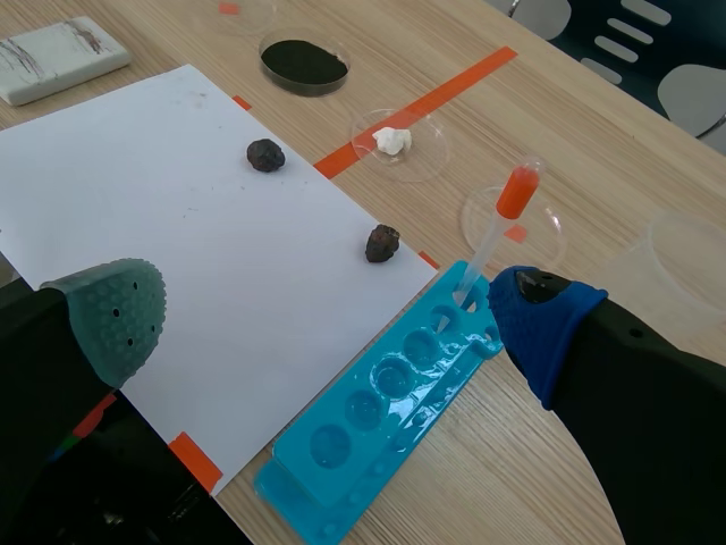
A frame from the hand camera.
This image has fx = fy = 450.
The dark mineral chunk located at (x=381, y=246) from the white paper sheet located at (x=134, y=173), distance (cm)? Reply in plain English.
I'd say 19.3 centimeters.
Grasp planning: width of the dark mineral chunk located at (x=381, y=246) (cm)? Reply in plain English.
Somewhere near 2.3 centimeters.
